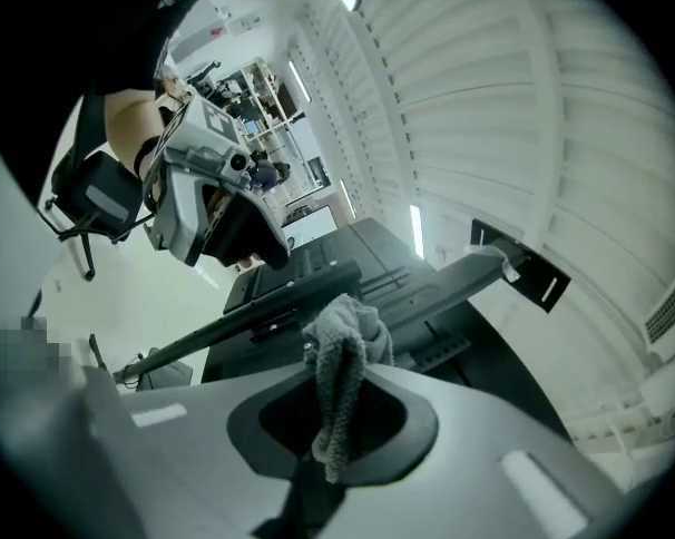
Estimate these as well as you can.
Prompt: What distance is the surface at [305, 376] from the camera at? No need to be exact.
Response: 0.08 metres, roughly.

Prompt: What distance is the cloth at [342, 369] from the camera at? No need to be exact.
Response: 0.08 metres, roughly.

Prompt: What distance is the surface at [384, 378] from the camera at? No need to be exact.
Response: 0.07 metres, roughly.

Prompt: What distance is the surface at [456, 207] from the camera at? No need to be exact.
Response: 1.62 metres, roughly.

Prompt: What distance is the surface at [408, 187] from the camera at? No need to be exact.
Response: 2.20 metres, roughly.

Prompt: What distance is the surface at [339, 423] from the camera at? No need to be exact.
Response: 0.07 metres, roughly.

